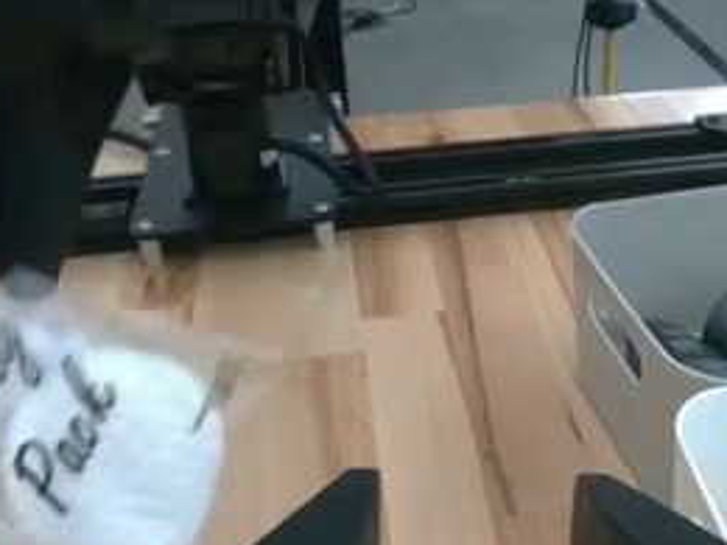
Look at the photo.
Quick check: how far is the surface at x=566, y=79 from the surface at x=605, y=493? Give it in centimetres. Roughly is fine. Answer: 317 cm or so.
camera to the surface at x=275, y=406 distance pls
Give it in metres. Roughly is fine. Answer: It's roughly 0.44 m from the lens.
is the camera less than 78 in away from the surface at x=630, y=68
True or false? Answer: false
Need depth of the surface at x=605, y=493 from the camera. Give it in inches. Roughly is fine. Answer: 4 in, roughly.
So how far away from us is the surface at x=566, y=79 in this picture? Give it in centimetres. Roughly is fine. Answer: Around 312 cm.
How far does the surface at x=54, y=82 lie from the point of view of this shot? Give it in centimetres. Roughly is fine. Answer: Depth: 23 cm.
